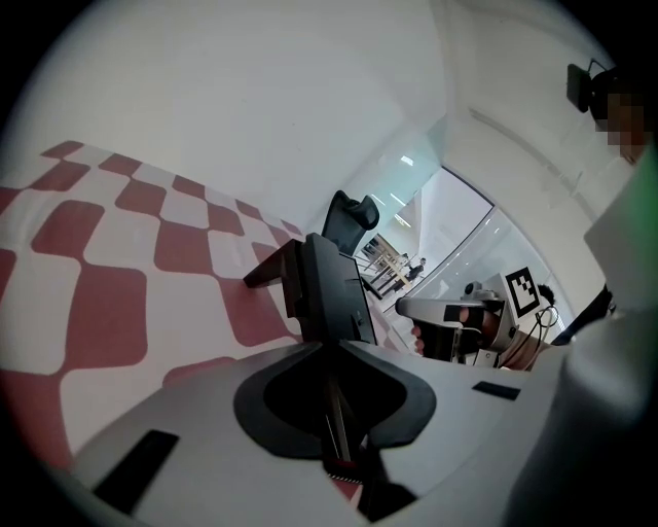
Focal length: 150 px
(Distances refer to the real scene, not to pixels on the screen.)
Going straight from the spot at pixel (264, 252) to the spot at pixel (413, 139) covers 173.6 centimeters.
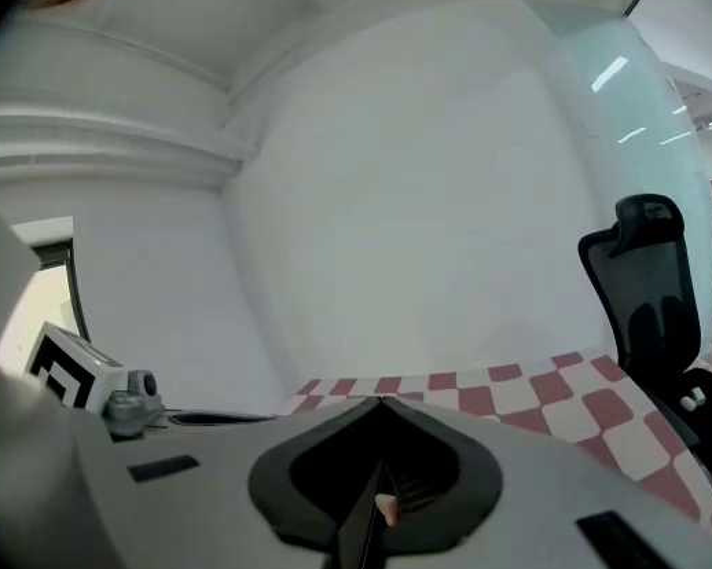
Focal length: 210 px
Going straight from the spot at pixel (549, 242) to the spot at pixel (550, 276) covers 16.2 centimeters.
